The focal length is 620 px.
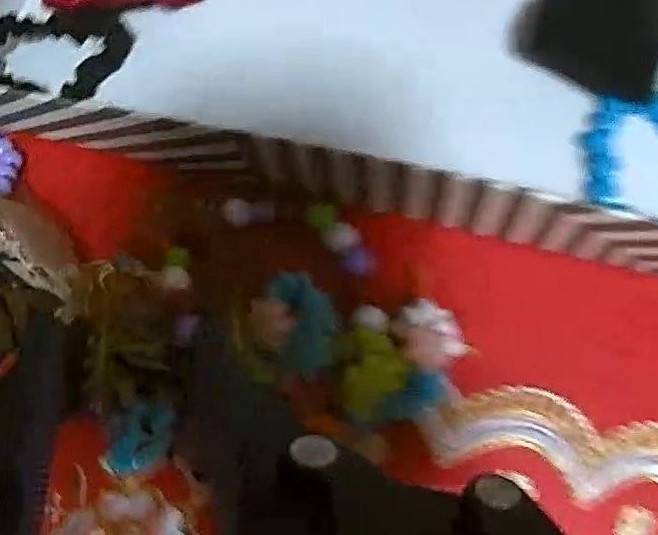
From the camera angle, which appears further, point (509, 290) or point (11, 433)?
point (509, 290)

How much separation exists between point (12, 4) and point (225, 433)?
0.796 ft

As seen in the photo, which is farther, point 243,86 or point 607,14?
point 243,86

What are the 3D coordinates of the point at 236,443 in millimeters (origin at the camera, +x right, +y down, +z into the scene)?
(-12, 26, 88)

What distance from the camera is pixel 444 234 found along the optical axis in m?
0.190

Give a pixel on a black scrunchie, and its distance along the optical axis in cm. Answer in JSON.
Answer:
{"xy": [45, 56], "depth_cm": 22.6}

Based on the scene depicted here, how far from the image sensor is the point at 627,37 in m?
0.176

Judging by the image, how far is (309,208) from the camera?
19.5cm

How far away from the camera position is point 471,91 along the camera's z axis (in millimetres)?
206

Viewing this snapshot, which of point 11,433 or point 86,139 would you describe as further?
point 86,139

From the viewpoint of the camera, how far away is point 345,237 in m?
0.190

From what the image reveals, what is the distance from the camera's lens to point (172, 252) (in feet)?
0.635

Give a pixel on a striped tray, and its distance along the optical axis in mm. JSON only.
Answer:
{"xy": [347, 173], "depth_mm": 174}

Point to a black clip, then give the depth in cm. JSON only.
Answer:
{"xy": [601, 2], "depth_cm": 18.0}

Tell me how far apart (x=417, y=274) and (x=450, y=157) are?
0.132 ft

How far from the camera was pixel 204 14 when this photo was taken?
228mm

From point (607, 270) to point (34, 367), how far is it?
6.50 inches

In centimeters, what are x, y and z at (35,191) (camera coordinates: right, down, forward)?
(-10.8, -2.7, 20.7)

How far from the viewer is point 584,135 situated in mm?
195
